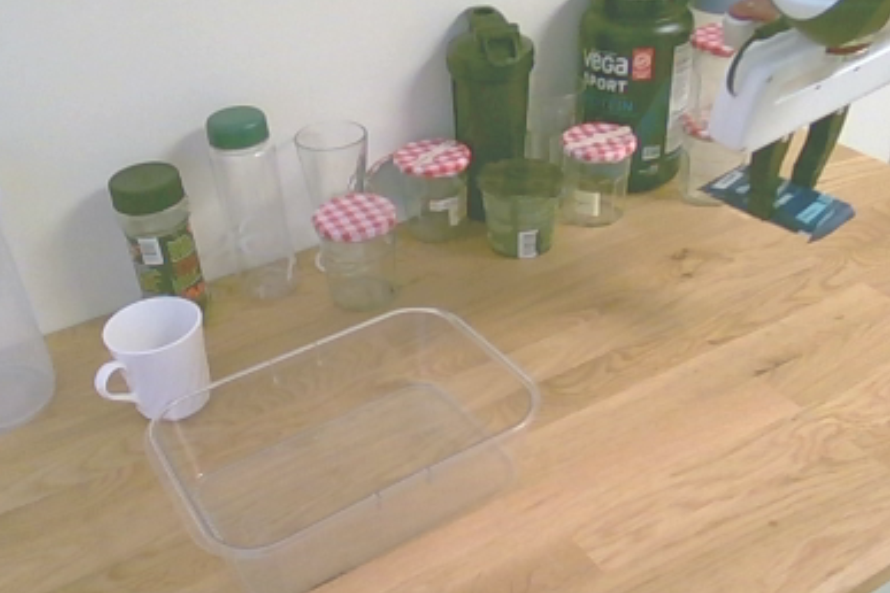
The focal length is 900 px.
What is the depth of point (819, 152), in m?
0.743
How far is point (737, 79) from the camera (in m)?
0.633
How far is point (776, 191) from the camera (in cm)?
74.3
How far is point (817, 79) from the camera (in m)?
0.663
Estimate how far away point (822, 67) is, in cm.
66.1
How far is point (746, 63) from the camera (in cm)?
62.7
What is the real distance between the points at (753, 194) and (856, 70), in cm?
12.1
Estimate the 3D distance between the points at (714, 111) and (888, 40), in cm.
15.7
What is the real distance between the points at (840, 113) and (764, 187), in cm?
8.0
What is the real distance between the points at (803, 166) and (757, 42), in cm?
18.2
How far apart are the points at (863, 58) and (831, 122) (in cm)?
5.8
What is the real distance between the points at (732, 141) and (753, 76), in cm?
4.9
